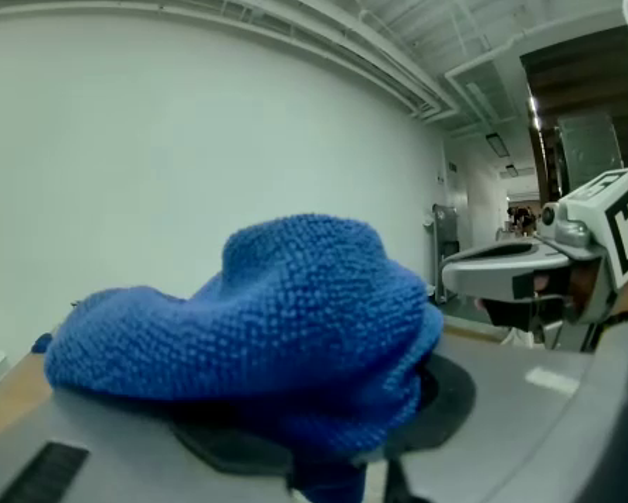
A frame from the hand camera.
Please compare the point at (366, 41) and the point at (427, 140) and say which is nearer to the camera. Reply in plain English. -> the point at (366, 41)
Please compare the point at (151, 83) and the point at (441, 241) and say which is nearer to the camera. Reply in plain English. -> the point at (151, 83)
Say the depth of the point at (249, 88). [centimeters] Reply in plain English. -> About 113 cm.
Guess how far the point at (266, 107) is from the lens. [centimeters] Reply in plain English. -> About 121 cm.
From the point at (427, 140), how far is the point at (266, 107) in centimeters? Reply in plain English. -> About 223 cm apart.
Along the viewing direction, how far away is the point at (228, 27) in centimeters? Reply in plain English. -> It's 95 cm away.
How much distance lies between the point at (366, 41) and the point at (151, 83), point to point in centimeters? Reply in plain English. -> 166 cm or so.
